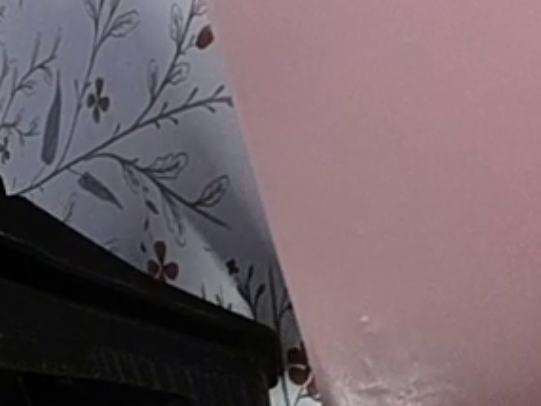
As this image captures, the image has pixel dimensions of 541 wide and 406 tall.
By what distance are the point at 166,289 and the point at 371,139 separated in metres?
0.069

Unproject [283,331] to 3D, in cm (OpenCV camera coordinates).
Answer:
(0.3, 2.9, 14.6)

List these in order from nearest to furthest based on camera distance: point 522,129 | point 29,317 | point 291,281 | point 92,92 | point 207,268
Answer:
point 522,129 → point 291,281 → point 29,317 → point 207,268 → point 92,92

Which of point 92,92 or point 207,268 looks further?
point 92,92

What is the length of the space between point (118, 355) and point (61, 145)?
0.124 metres

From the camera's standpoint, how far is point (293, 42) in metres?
0.099

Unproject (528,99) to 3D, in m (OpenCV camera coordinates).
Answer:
(0.030, -0.012, 0.071)

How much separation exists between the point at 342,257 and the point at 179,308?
0.056 m

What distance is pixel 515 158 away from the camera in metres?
0.073

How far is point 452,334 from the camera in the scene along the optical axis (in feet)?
0.260

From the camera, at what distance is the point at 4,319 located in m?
0.120

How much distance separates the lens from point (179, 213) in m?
0.173

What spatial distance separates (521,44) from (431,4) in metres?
0.014

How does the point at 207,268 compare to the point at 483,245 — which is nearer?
the point at 483,245

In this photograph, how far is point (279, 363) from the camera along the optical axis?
0.146 m

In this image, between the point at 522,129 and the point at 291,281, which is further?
the point at 291,281

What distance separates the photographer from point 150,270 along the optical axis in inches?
7.23

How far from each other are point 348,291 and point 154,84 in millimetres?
108

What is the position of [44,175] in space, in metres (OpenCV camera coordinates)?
(-0.085, -0.010, 0.235)

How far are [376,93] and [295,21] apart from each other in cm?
2.0

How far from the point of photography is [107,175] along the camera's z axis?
0.200 metres

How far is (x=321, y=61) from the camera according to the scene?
0.095 metres

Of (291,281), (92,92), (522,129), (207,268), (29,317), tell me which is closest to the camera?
(522,129)
